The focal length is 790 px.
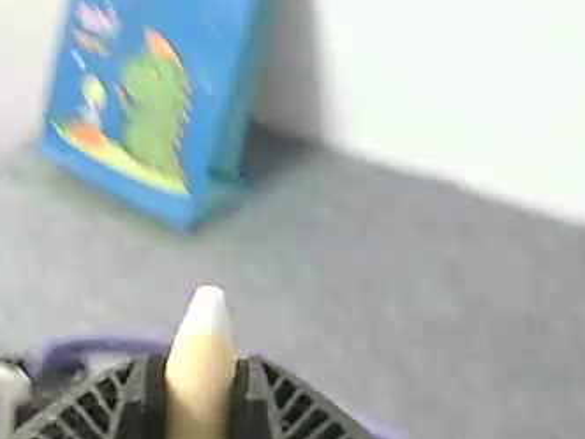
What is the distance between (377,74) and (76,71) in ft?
0.887

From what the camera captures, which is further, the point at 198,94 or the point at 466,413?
the point at 198,94

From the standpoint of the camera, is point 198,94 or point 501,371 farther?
point 198,94

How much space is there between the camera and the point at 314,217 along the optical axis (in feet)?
1.975

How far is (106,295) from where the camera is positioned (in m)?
0.564

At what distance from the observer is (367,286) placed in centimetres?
53.7

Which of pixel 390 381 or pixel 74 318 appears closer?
pixel 390 381

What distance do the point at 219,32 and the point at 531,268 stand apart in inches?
10.90

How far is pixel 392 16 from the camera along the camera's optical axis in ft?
1.871

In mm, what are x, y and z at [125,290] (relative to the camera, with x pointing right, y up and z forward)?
(-120, -51, 565)

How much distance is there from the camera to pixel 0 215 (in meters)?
0.661

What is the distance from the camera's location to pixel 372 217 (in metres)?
0.593

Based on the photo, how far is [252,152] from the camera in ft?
2.245

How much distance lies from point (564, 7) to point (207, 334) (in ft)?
1.415

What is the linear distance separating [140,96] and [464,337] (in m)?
0.320

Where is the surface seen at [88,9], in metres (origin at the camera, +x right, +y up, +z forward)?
(-0.176, 0.181, 0.681)

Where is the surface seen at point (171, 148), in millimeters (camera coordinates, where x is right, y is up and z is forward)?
(-93, 54, 609)

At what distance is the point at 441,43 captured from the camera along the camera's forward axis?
557mm

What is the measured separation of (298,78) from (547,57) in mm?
211

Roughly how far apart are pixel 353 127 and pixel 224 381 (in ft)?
1.743

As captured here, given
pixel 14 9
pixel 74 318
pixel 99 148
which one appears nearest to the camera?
pixel 74 318

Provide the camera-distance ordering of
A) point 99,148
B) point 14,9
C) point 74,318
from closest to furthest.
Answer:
1. point 74,318
2. point 99,148
3. point 14,9

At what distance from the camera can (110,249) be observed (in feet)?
1.986
